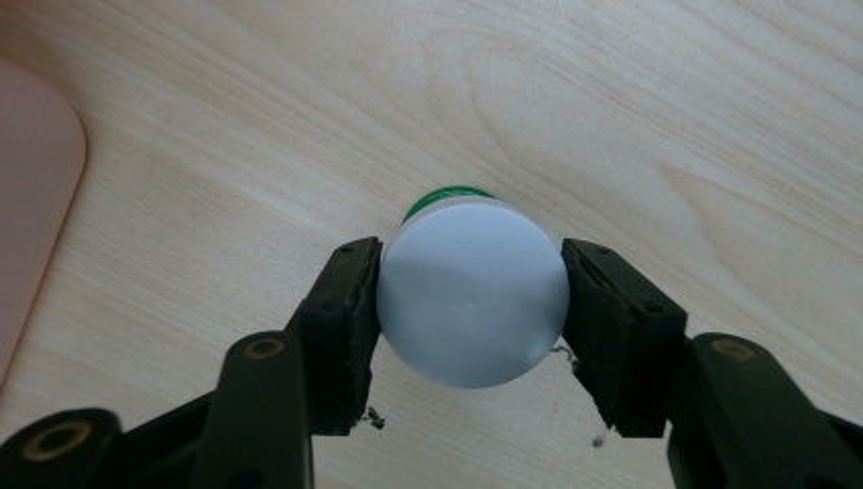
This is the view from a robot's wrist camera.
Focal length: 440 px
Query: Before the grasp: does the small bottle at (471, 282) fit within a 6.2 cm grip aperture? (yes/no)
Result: Yes.
